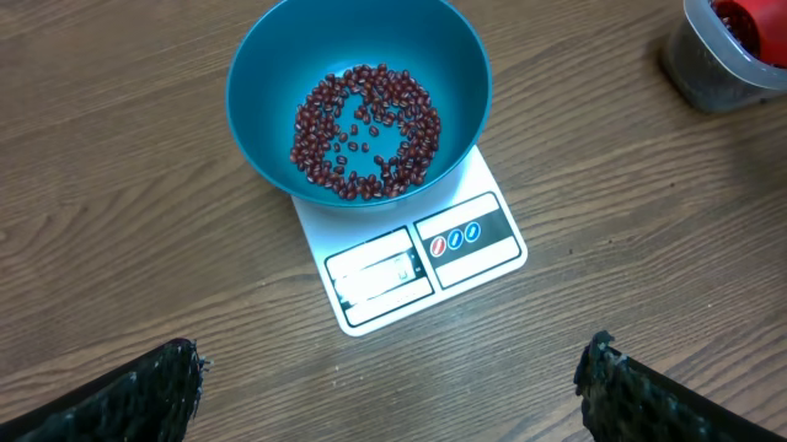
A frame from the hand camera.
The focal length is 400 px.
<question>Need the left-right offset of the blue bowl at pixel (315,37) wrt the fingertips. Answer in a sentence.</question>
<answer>Compared with the fingertips, the blue bowl sits off to the side by 5.9 centimetres to the left.</answer>
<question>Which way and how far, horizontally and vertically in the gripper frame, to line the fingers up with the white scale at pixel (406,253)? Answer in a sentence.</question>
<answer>Aligning the claw with the white scale at pixel (406,253) in the tool frame takes 0.9 centimetres to the right and 8.2 centimetres down.</answer>
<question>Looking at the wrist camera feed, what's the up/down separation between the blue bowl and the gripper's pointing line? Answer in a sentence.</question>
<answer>The gripper's vertical error to the blue bowl, expressed in its own frame, is 6.6 centimetres up.</answer>
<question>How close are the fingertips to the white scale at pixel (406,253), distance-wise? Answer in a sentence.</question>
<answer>The separation between the fingertips and the white scale measures 20.7 centimetres.</answer>
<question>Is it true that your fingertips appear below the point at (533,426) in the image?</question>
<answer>No.</answer>
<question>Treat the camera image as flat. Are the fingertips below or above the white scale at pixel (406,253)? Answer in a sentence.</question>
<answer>The fingertips appear below the white scale at pixel (406,253) in the camera image.</answer>
